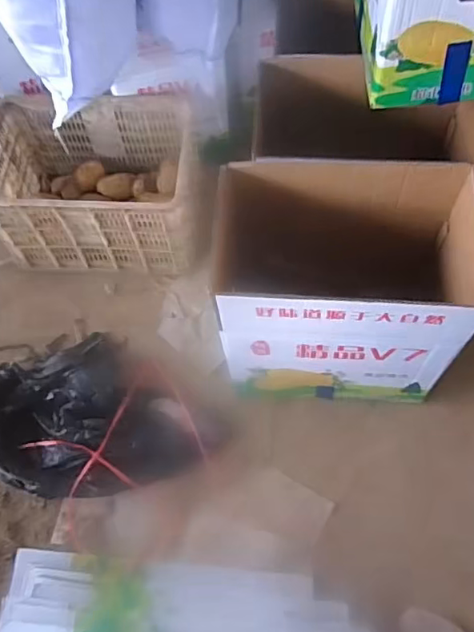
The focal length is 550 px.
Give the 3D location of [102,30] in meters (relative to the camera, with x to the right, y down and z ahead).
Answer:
(-0.251, -0.532, 1.019)

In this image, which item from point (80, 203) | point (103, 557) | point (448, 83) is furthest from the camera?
point (80, 203)

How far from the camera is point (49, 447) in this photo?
4.018 ft

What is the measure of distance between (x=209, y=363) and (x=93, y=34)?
0.74m

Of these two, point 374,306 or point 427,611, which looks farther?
point 427,611

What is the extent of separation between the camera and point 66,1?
0.92 metres

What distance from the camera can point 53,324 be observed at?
1.43 metres

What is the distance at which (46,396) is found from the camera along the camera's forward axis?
128.4cm

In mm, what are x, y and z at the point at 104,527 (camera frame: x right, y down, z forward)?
(-289, 461, 1188)

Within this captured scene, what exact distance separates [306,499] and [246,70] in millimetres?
1109

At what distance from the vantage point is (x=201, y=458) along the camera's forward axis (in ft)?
4.07

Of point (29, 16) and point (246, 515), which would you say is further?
point (246, 515)

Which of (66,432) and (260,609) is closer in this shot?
(260,609)

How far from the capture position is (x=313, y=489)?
47.50 inches

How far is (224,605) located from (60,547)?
1.303ft

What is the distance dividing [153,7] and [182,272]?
2.099ft

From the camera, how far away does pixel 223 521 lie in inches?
45.78

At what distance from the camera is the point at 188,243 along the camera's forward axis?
140.3 cm

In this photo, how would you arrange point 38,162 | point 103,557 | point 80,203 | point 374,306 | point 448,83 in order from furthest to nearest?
point 38,162, point 80,203, point 103,557, point 448,83, point 374,306

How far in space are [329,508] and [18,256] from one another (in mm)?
1009

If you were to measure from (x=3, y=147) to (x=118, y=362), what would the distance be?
0.67 meters

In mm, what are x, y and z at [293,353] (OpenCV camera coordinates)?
(111, 74, 1081)

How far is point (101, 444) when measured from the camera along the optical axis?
1230 mm
